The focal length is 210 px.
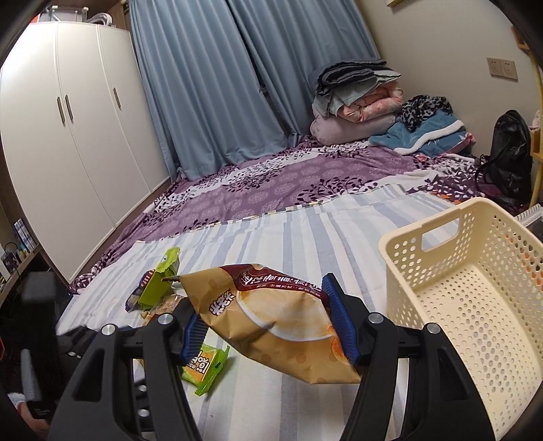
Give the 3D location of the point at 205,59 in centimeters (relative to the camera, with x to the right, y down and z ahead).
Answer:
(-46.6, -117.6, 109.6)

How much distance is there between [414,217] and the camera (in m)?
0.354

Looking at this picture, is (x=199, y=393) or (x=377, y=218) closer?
(x=199, y=393)

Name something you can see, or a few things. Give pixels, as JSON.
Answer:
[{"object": "cream perforated plastic basket", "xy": [400, 264]}]

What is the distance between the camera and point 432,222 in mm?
177

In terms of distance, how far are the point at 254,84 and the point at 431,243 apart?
1.380m

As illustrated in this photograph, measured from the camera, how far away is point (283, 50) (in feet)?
3.625

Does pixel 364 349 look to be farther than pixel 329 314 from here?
No

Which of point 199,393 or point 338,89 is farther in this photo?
point 338,89

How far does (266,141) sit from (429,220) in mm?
1397

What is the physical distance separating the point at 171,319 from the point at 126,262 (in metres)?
0.842

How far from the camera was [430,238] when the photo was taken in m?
0.281

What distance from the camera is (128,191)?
3.493ft

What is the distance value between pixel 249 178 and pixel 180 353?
43.95 inches

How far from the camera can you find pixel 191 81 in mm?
1196

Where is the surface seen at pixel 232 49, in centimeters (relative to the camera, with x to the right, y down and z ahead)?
(-26.3, -121.8, 106.3)

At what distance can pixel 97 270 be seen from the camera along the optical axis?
0.687 metres

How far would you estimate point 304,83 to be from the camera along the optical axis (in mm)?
1306
